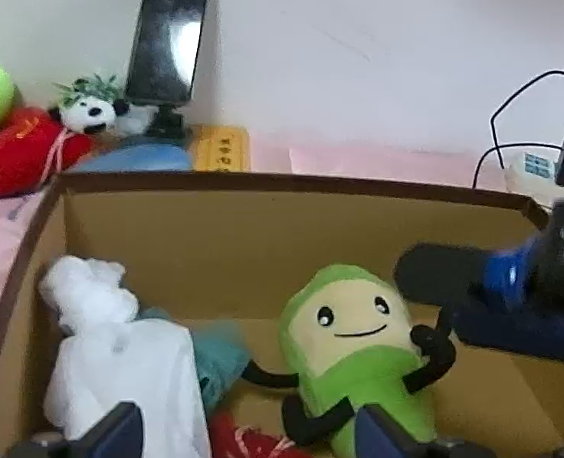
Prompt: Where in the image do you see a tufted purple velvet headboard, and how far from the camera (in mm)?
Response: I'd need a view that shows the tufted purple velvet headboard, and this one doesn't.

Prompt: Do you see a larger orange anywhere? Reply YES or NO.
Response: NO

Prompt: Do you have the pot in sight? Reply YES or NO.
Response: NO

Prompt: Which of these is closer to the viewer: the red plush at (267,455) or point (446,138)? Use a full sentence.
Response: Weighing the red plush at (267,455) against point (446,138) for camera distance, the nearer is the red plush at (267,455).

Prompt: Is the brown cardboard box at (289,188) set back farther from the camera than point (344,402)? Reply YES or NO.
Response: YES

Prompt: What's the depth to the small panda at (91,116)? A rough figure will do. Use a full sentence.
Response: The small panda at (91,116) sits 538 millimeters from the camera.

